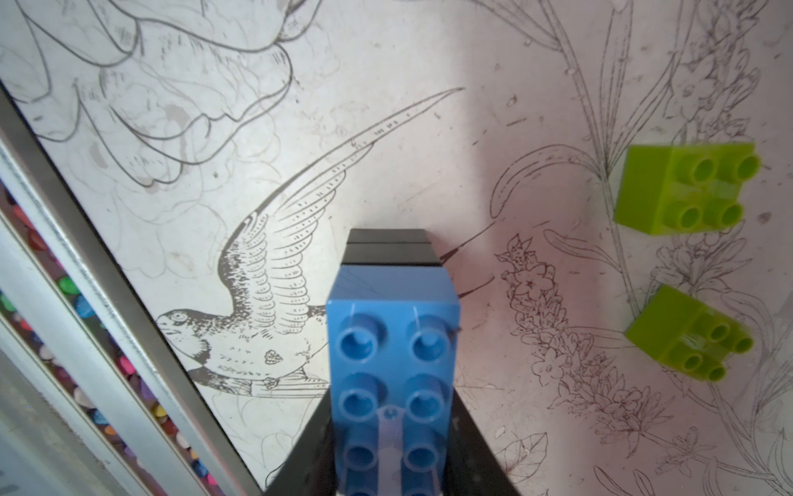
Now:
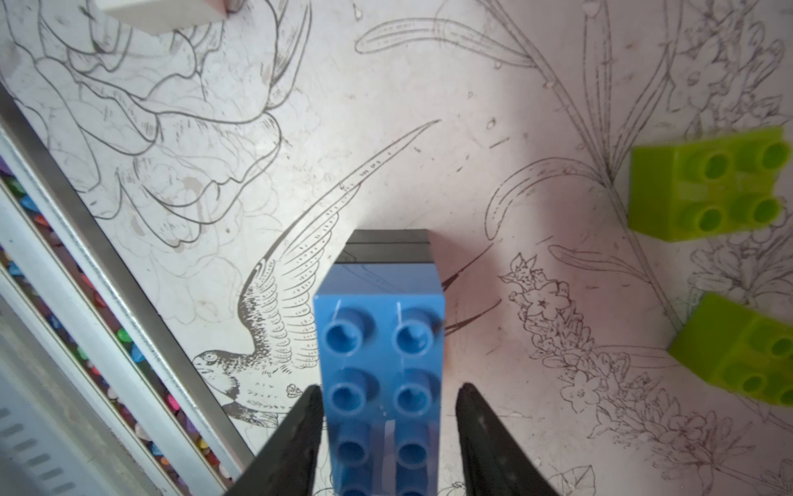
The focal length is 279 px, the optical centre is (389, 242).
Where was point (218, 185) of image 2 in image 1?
[210, 120]
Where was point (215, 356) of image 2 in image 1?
[185, 315]
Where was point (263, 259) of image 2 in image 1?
[254, 213]
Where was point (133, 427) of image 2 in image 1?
[71, 392]
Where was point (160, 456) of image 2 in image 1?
[104, 425]
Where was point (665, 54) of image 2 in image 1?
[671, 62]
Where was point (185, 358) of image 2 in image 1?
[145, 316]
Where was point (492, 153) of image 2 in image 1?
[508, 131]
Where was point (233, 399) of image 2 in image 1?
[202, 364]
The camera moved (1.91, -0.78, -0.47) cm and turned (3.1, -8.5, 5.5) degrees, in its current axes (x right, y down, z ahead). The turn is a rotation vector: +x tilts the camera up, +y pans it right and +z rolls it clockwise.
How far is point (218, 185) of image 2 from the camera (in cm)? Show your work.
In image 1: (210, 120)
Lens distortion: small, but non-square pixels can throw off triangulation
Estimated depth ≈ 12.0 cm
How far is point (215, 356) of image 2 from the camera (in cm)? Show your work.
In image 1: (185, 315)
Lens distortion: small, but non-square pixels can throw off triangulation
Estimated depth ≈ 14.3 cm
